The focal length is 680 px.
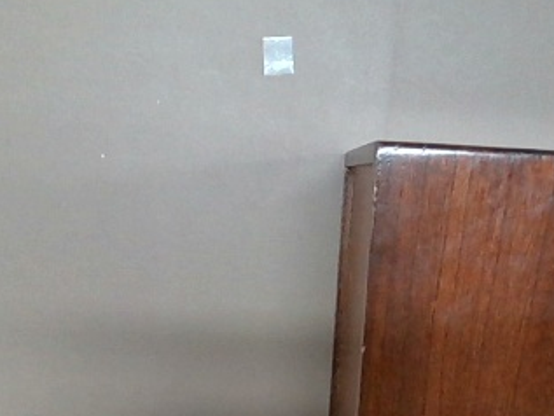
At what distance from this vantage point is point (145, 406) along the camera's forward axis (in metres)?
0.581

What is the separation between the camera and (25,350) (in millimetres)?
580

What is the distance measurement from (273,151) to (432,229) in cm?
23.2

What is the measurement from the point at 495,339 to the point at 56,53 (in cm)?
41.0

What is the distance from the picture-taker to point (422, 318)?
365 millimetres

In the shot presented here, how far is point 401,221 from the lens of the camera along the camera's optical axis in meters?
0.362

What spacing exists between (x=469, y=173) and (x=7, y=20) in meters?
0.401

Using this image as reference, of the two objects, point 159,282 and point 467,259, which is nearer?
point 467,259

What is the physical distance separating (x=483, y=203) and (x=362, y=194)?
0.275 feet

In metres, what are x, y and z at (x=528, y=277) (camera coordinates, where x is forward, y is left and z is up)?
(0.364, -0.136, -0.038)

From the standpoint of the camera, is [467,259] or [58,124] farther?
[58,124]

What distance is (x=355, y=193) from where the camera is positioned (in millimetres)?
484

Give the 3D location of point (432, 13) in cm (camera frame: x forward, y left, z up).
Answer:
(56.5, -12.4, 15.4)

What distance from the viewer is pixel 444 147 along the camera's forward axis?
1.190 feet

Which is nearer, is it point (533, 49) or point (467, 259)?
point (467, 259)

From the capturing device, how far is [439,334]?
36.6cm

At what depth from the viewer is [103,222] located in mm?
574

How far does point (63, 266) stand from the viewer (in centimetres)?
57.6

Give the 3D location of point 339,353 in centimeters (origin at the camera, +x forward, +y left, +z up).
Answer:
(51.4, -4.9, -11.3)

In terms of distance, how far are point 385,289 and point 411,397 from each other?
0.064 m

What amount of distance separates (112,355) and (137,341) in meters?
0.025
